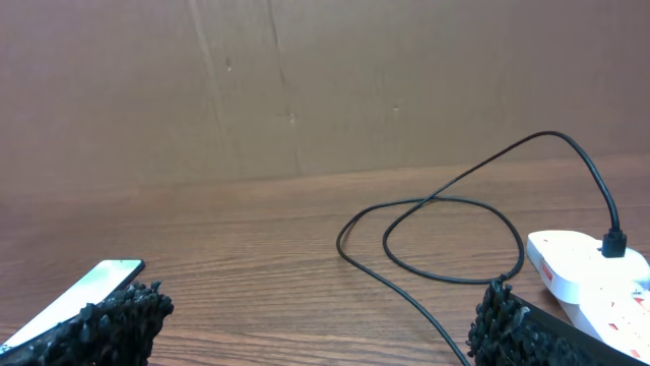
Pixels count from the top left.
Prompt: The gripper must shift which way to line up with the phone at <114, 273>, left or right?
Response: left

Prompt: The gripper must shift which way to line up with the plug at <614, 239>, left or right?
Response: right

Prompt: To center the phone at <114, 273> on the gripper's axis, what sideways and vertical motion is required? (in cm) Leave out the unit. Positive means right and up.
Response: [-28.0, -22.3]

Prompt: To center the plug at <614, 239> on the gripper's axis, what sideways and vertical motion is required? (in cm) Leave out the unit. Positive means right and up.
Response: [24.2, -8.5]

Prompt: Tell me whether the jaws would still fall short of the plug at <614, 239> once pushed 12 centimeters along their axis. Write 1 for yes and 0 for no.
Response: 1

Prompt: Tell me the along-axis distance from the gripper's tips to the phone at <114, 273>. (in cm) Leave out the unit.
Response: 27.2

